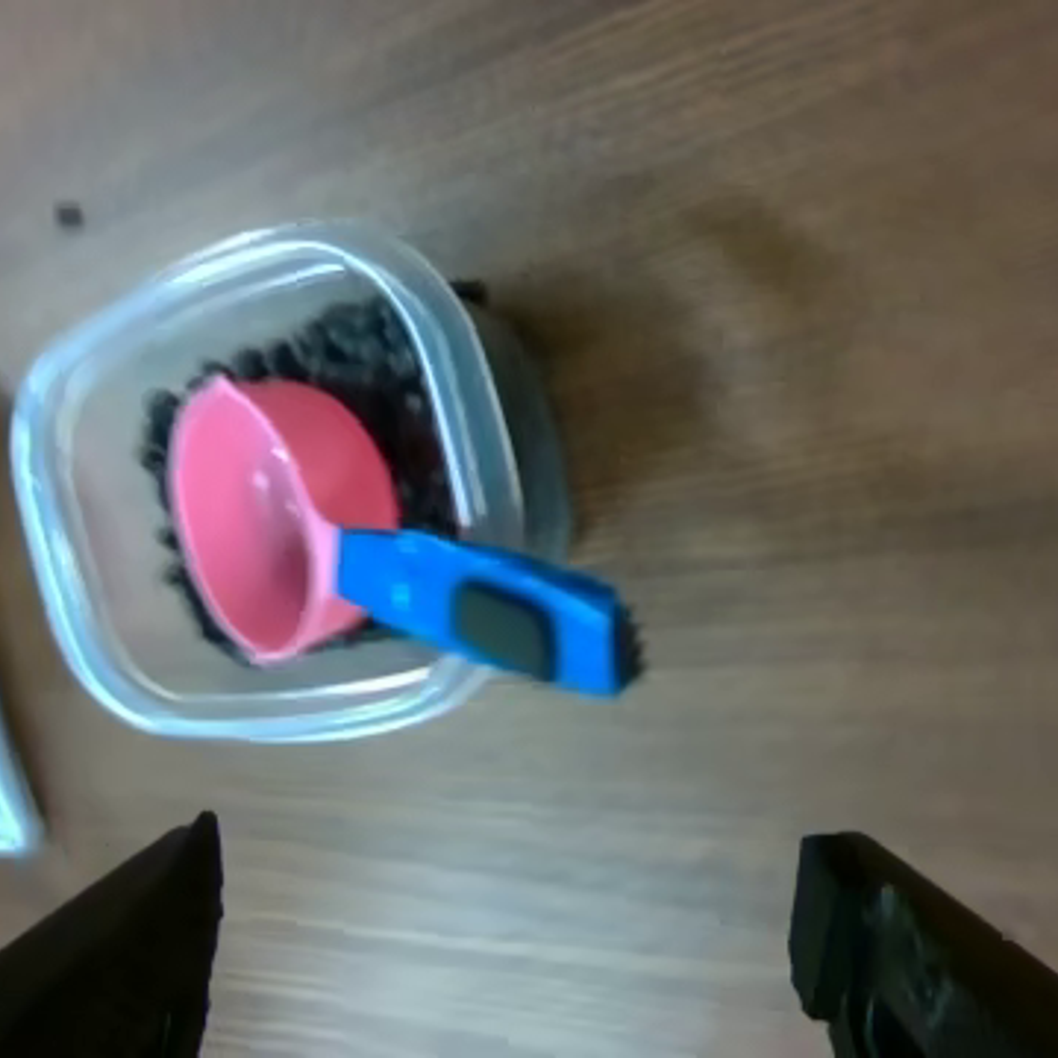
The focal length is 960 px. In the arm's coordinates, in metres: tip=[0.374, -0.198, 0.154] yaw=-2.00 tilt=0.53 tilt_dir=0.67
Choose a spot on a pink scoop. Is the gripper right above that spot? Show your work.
Pink scoop: at (312, 456)
Going straight down, the gripper lands at: (830, 554)
Offset right in the picture ≈ -0.116 m
Offset up in the picture ≈ 0.023 m
Picture right, in the arm's axes = (cos(yaw), sin(yaw)) = (cos(-2.00), sin(-2.00)) = (-0.416, -0.909)
Picture up, in the arm's axes = (-sin(yaw), cos(yaw)) = (0.909, -0.416)
Move = offset right × picture right + offset up × picture up = -0.116 × (-0.416, -0.909) + 0.023 × (0.909, -0.416) = (0.069, 0.096) m
Target = tip + move = (0.374, -0.198) + (0.069, 0.096) = (0.443, -0.102) m
Distance to move = √(0.069² + 0.096²) = 0.118 m
Lined up (within 0.02 m)? 0.118 ≥ 0.02, so no
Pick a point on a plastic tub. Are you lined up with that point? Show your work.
Plastic tub: at (242, 292)
Going straight down, the gripper lands at: (830, 554)
Offset right in the picture ≈ -0.133 m
Offset up in the picture ≈ 0.063 m
Picture right, in the arm's axes = (cos(yaw), sin(yaw)) = (cos(-2.00), sin(-2.00)) = (-0.416, -0.909)
Picture up, in the arm's axes = (-sin(yaw), cos(yaw)) = (0.909, -0.416)
Move = offset right × picture right + offset up × picture up = -0.133 × (-0.416, -0.909) + 0.063 × (0.909, -0.416) = (0.113, 0.095) m
Target = tip + move = (0.374, -0.198) + (0.113, 0.095) = (0.487, -0.103) m
Distance to move = √(0.113² + 0.095²) = 0.148 m
Lined up (within 0.02 m)? 0.148 ≥ 0.02, so no
